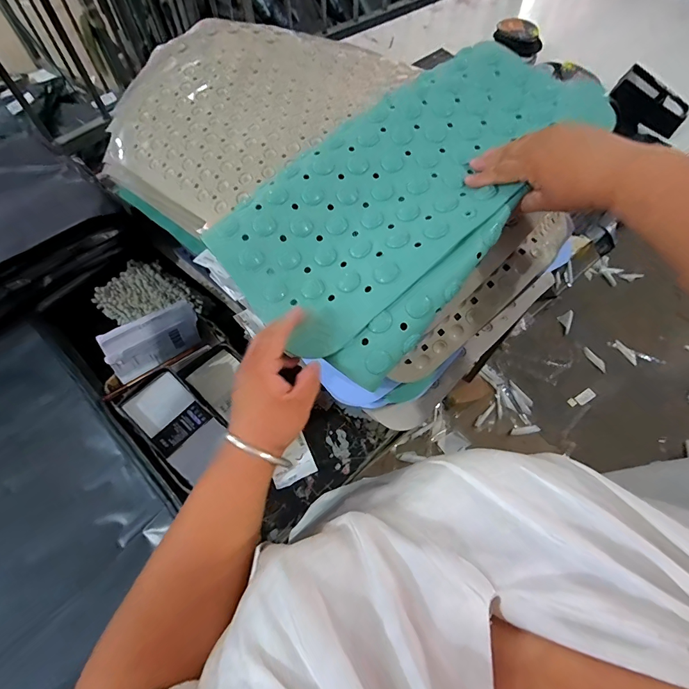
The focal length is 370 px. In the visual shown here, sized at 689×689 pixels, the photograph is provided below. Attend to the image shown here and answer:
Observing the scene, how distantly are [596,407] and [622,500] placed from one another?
60.68 inches

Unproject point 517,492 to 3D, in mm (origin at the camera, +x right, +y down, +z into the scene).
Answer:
(108, 92, 232)

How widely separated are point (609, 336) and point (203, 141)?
1.75m

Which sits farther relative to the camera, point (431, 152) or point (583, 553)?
point (431, 152)

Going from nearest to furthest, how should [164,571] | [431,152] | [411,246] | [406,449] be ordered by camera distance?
[164,571], [411,246], [431,152], [406,449]

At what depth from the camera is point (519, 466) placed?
25.1cm

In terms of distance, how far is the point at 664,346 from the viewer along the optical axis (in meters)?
1.55

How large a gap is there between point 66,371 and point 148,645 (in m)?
0.58

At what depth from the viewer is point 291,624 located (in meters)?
0.19

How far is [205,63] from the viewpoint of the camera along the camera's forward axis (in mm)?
658

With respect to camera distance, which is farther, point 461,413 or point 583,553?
point 461,413

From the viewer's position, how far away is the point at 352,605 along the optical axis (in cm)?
19.7

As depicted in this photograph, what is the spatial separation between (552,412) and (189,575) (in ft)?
4.98

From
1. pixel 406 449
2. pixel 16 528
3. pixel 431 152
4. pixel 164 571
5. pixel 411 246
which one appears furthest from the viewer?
pixel 406 449

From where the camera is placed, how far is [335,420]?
69.2 centimetres

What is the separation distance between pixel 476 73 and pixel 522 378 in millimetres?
1291

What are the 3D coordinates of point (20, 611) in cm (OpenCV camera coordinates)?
(-44.2, 36.3, 51.0)

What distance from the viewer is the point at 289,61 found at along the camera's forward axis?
68.8 centimetres

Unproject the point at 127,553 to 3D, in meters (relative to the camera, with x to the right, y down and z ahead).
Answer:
(-0.315, 0.304, 0.544)

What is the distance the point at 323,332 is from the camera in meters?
0.41

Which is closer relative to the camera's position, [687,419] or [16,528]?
[16,528]

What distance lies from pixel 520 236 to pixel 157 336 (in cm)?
59.8

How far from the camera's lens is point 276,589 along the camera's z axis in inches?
8.53
